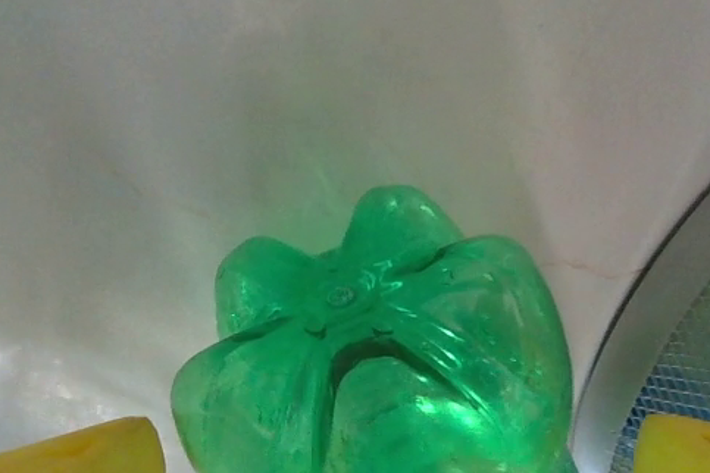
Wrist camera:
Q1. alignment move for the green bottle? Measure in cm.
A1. Left 0.4 centimeters, up 1.2 centimeters.

